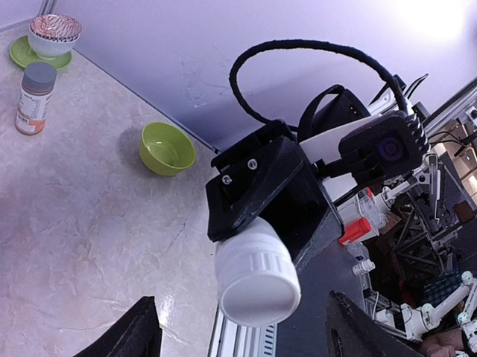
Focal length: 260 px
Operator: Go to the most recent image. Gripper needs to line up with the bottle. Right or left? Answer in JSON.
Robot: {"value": "left"}
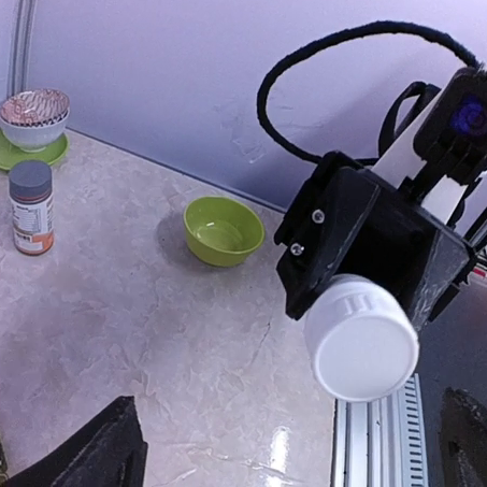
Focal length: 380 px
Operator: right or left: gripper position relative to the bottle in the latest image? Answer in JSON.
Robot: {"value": "right"}
